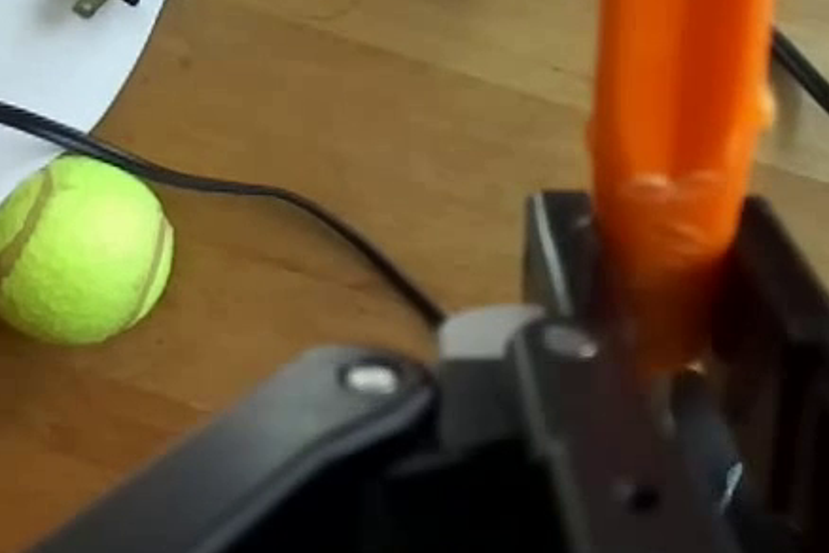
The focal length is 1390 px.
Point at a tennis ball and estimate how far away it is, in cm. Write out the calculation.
Pixel: (80, 243)
Edge pixels: (27, 178), (124, 329)
Size in pixels = √((124 − 27)² + (329 − 178)²) = 179 px
Actual size ≈ 5.8 cm
Depth = focal length × actual size ÷ size in pixels = 1390 × 5.8 ÷ 179 = 45.0 cm
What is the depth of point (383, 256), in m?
0.486
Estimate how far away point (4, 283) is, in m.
0.444
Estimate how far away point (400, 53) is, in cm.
47.9
